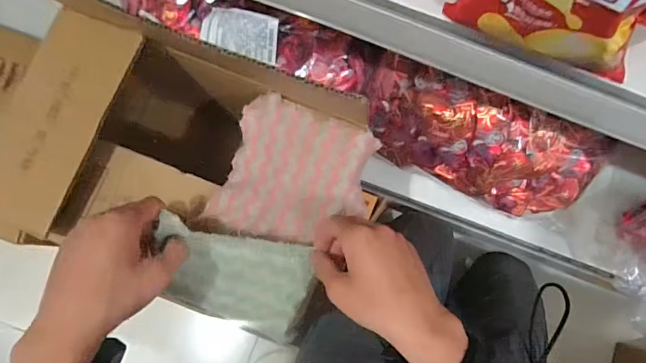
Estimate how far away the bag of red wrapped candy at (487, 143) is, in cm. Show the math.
Edges: (367, 92), (591, 182)
True span ≈ 36.0 cm
Span in the image = √((591 - 367)² + (182 - 92)²) = 241 px
Focal length ≈ 430 px
Distance from the camera = focal length × true span / span in the image = 430 × 36.0 / 241 = 64.2 cm
